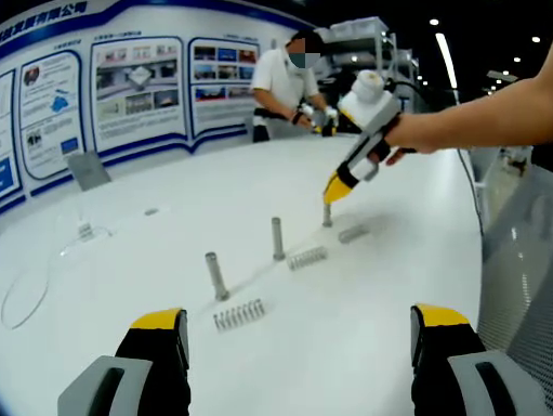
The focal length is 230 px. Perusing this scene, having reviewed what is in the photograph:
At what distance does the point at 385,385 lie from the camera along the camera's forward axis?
125mm

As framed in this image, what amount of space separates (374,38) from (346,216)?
2268mm

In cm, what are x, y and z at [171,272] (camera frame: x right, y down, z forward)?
(-14.5, 8.8, 28.3)

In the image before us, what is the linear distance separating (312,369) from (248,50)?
9.900 feet

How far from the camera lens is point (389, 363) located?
0.470 ft

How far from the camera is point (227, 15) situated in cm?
193.8

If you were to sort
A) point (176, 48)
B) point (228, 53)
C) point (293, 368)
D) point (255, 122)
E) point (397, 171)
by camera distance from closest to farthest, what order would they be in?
point (293, 368)
point (397, 171)
point (255, 122)
point (176, 48)
point (228, 53)

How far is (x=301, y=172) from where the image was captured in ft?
2.244

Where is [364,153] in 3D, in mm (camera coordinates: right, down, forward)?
(119, -75, 291)

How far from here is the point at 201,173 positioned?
30.00 inches

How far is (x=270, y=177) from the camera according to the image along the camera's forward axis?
66.3 cm

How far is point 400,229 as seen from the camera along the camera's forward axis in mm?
342

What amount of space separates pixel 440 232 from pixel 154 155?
7.595 feet

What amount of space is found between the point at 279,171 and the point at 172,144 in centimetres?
182.9

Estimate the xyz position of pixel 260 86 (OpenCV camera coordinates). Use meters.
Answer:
(-0.112, -0.750, 1.274)

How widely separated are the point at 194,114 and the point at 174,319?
8.077ft

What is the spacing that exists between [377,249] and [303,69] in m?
1.440

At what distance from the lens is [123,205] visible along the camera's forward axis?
54.0 cm

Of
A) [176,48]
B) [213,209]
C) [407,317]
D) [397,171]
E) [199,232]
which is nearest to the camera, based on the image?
[407,317]

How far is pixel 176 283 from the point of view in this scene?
0.862 ft

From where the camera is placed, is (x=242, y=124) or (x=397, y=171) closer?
(x=397, y=171)
